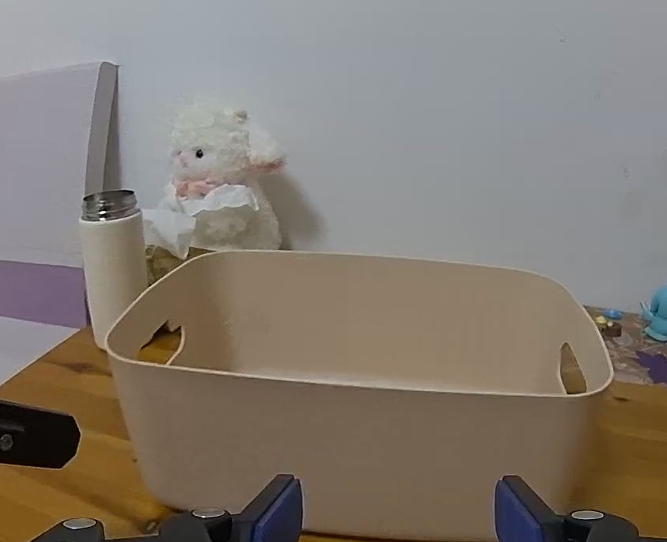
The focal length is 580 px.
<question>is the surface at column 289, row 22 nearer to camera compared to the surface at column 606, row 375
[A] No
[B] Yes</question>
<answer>A</answer>
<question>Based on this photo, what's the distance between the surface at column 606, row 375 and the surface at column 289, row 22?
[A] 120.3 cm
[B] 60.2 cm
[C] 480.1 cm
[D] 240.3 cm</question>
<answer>B</answer>
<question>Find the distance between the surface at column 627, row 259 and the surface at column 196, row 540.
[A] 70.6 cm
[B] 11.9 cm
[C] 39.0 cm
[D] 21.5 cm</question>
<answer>A</answer>
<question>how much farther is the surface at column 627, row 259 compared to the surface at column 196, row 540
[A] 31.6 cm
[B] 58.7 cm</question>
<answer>B</answer>
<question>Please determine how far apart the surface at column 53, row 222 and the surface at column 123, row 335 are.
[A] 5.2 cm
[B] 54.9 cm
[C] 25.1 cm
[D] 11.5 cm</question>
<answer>B</answer>
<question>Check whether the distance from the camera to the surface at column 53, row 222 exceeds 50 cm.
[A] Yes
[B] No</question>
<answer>A</answer>
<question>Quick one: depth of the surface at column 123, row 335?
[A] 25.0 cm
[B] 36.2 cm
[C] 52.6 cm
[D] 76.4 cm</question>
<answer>B</answer>
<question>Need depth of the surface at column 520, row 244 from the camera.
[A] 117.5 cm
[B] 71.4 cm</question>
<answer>B</answer>
